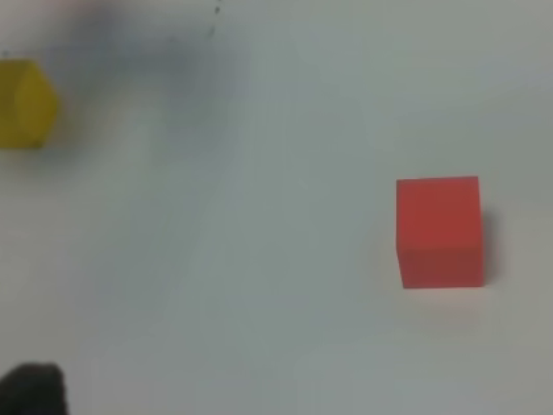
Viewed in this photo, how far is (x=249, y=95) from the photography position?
1.630 ft

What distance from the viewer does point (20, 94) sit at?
0.482 meters

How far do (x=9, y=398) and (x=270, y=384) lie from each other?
28.3 cm

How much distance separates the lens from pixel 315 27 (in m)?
0.522

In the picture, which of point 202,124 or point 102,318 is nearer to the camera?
point 102,318

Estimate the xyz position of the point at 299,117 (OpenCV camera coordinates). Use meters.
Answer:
(0.014, -0.054, 0.477)

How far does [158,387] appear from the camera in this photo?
1.281ft

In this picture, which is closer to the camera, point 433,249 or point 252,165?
point 433,249

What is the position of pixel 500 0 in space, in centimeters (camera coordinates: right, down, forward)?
(14.2, -13.1, 50.2)

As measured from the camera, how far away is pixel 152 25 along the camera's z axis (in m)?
0.556

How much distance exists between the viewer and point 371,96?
0.475 m

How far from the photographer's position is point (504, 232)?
1.318ft

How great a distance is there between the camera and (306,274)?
0.411 meters

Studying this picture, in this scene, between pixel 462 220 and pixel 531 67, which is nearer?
pixel 462 220

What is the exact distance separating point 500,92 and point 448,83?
31 mm

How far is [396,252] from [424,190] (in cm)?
3.6

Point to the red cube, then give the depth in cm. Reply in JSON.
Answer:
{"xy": [439, 231], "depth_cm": 37.0}

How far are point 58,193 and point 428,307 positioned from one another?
0.754 ft
